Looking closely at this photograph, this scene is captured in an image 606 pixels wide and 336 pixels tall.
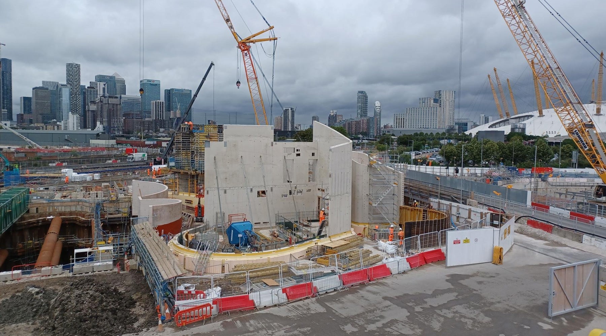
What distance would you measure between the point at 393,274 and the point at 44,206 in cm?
2812

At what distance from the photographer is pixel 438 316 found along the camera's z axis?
39.5 ft

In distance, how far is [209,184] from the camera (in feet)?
75.0

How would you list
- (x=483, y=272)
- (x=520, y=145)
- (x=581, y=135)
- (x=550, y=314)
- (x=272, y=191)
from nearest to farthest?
1. (x=550, y=314)
2. (x=483, y=272)
3. (x=272, y=191)
4. (x=581, y=135)
5. (x=520, y=145)

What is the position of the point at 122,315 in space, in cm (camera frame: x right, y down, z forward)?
(-571, 468, 1212)

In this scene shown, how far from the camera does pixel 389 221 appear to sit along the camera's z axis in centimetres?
2353

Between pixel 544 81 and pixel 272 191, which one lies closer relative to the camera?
pixel 272 191

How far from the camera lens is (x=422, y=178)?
36.3 meters

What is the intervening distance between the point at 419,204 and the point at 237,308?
2504 cm

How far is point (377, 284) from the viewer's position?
1471 centimetres

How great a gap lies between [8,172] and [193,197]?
972 inches

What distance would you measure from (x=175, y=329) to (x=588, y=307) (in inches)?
520

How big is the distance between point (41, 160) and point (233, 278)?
7119 cm

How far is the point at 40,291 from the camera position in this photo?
14.0 metres

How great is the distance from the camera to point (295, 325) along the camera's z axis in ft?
37.1

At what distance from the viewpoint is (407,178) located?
38.2m

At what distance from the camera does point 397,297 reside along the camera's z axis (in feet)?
44.2

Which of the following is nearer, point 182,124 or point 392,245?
point 392,245

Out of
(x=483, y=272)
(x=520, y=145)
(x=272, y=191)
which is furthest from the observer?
(x=520, y=145)

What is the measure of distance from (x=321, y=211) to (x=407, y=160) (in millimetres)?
51028

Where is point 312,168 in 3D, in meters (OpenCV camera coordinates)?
(0.62, 0.03, 25.66)

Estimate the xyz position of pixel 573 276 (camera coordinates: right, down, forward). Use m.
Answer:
(8.66, 3.49, 12.30)

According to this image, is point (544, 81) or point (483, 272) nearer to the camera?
point (483, 272)
